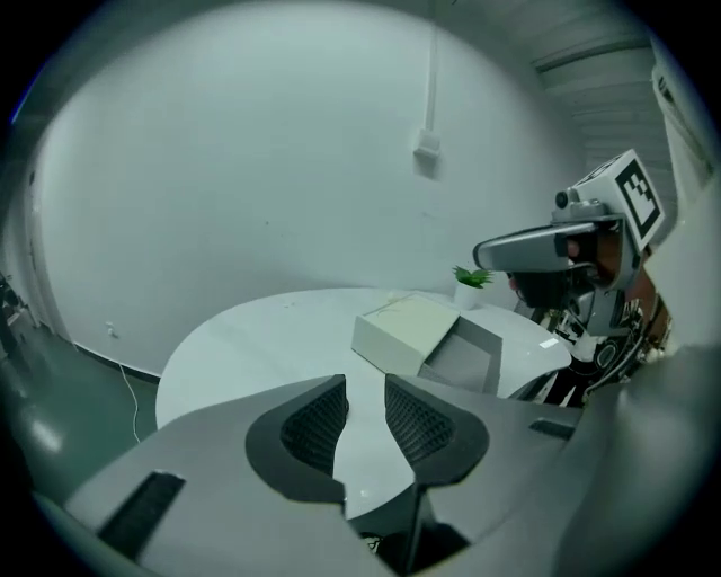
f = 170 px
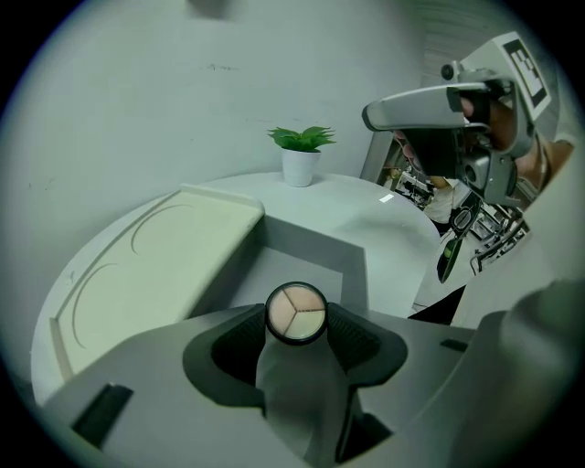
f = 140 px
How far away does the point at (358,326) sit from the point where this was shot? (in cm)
6.1
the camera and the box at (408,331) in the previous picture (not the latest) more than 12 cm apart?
Yes
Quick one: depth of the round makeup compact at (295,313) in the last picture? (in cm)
9.2
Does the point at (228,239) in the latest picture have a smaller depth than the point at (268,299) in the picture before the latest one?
Yes
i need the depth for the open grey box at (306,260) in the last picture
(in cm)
18.9
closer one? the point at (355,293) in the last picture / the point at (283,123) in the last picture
point at (355,293) in the last picture
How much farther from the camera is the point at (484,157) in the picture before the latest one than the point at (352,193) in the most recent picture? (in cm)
15.0
